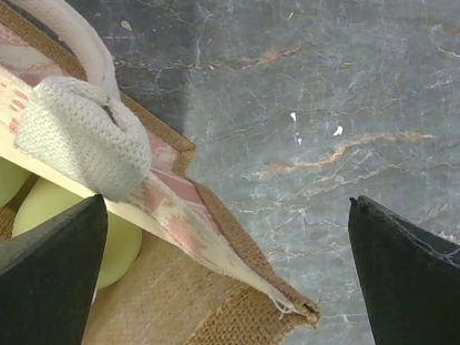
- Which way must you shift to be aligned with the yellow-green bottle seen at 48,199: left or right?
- Looks like left.
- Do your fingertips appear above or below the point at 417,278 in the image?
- The fingertips appear above the point at 417,278 in the image.
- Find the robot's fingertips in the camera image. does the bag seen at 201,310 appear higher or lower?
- The bag seen at 201,310 is lower in the camera image.
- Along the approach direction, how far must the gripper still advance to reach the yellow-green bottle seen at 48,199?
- 63 mm from the fingertips.
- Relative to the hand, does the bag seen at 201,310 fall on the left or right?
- Left.
